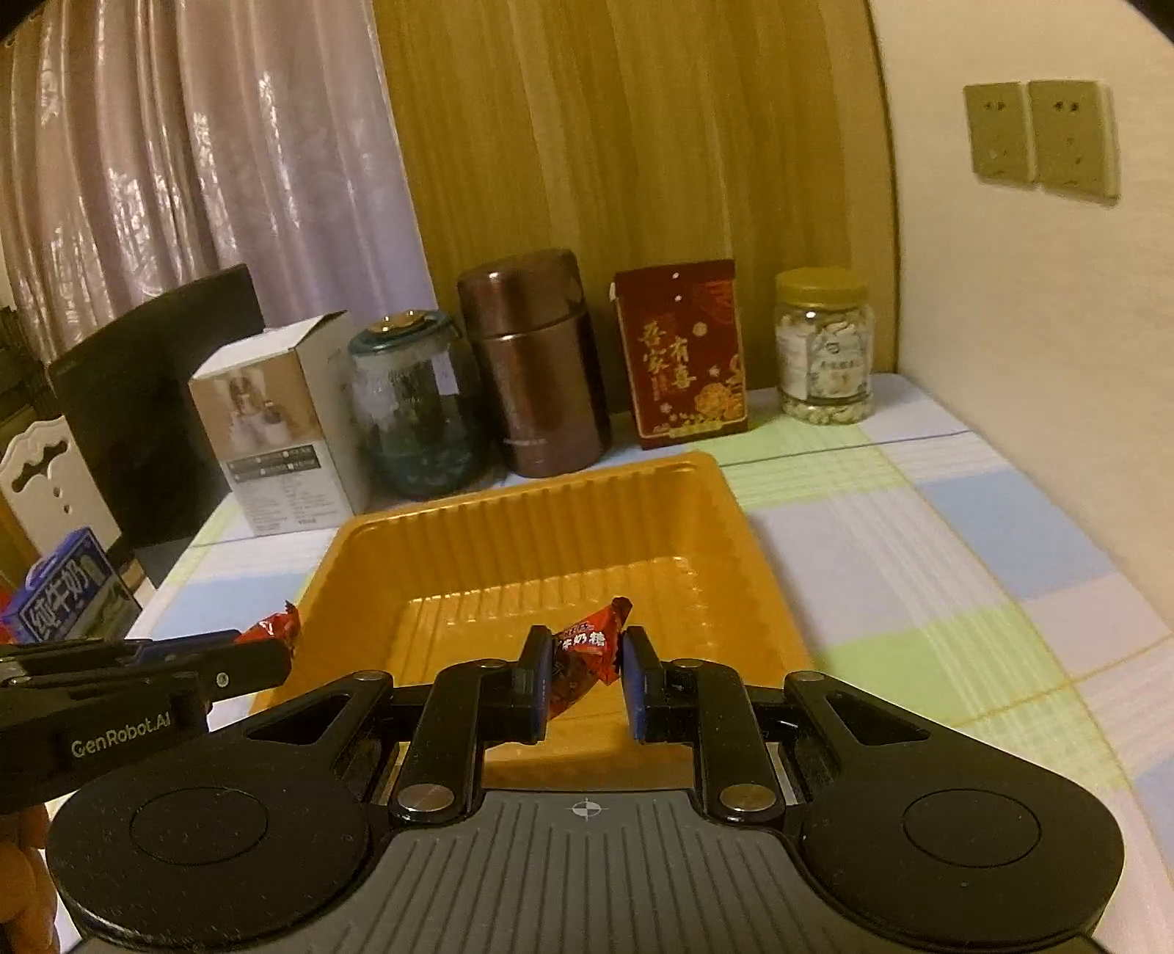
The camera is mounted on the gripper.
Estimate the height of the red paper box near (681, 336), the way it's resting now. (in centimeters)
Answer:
I'd say 15.8 centimetres.
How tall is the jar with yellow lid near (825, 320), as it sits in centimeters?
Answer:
Its top is 13.6 centimetres up.
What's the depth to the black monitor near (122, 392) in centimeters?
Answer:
Approximately 59.8 centimetres.
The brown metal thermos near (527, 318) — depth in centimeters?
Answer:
Looks like 44.2 centimetres.
